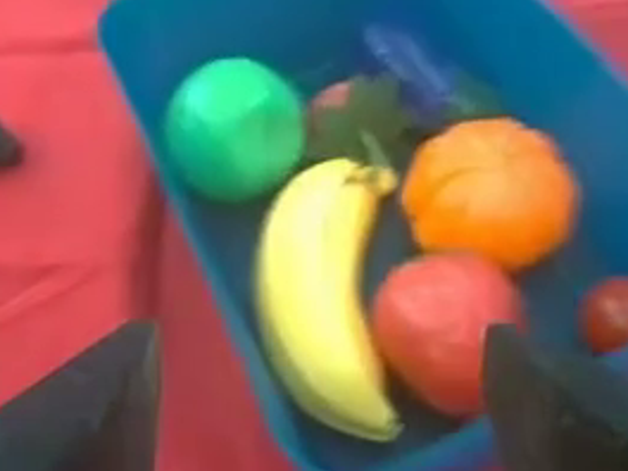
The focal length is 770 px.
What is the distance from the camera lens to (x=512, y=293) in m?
0.22

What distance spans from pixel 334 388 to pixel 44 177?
6.39 inches

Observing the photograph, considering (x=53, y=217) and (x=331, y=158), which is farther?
(x=53, y=217)

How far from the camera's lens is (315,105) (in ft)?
0.90

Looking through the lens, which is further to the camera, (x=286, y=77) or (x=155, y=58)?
(x=286, y=77)

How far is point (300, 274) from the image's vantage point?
0.774 feet

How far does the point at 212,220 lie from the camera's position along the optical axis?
281 millimetres

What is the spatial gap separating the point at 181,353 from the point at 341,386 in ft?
0.22

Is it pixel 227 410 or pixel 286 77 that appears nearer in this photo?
pixel 227 410

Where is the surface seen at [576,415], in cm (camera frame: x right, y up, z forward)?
(2.7, -1.9, 8.3)

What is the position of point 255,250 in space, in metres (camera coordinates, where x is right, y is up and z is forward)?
(-0.021, -0.005, 0.271)

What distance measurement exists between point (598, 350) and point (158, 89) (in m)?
0.17

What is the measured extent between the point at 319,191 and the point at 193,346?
68 millimetres

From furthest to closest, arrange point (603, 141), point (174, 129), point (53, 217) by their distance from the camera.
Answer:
1. point (53, 217)
2. point (174, 129)
3. point (603, 141)

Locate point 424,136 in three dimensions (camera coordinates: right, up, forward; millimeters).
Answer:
(39, 36, 283)

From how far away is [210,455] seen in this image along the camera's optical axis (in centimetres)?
24.0

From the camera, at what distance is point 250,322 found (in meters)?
0.26

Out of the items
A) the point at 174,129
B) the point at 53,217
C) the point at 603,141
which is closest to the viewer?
the point at 603,141

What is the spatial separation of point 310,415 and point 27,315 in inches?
4.51

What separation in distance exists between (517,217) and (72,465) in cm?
18.8

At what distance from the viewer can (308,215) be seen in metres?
0.25

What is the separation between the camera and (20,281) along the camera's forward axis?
282mm

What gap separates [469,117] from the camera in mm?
275
